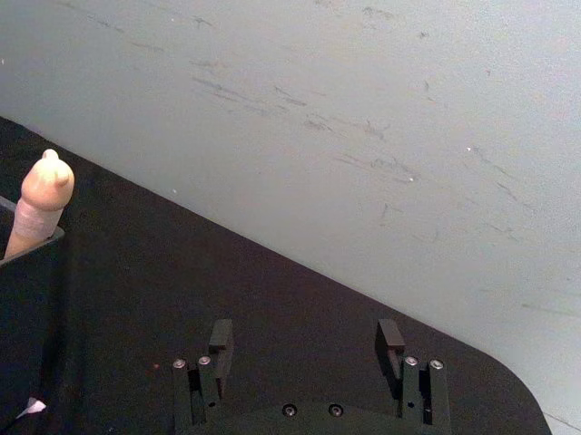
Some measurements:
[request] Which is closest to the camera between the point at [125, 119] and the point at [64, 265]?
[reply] point at [64, 265]
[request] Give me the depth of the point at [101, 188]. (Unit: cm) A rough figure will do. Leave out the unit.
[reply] 43
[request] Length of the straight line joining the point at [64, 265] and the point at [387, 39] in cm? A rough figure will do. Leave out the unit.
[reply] 36
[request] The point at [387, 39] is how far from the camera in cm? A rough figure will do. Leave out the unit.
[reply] 34
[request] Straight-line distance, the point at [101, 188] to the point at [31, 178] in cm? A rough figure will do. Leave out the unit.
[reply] 32
